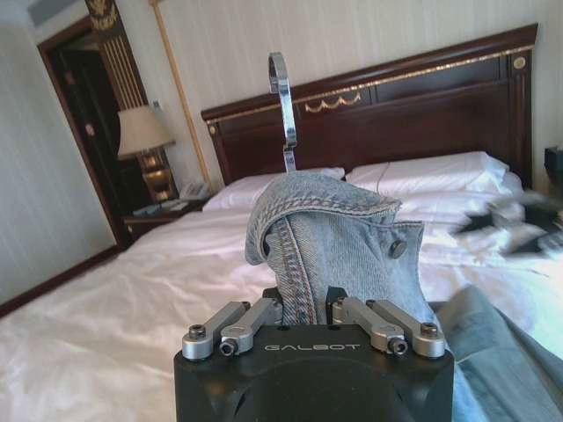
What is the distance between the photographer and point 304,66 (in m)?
2.069

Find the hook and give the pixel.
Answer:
(282,97)

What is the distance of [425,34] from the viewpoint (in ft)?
5.659

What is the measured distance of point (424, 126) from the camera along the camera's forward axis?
186.5cm

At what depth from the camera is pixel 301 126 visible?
217.3cm

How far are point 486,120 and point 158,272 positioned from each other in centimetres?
169.7

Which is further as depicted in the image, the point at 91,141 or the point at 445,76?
the point at 91,141

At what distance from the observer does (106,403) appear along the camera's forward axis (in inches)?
28.71

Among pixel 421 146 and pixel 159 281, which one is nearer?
pixel 159 281

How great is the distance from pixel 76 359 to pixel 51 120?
3.104 m

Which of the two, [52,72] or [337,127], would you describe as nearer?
[337,127]

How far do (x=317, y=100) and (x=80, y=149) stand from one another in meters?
2.540

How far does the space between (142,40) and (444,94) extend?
83.63 inches

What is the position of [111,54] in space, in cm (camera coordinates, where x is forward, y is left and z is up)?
(271.0, 134.8, 127.7)

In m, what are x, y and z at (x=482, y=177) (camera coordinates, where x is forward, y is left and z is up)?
(1.443, -0.838, 0.163)

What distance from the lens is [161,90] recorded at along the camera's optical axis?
8.672 feet

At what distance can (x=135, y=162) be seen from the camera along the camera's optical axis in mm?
3639

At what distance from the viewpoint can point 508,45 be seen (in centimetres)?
154.0
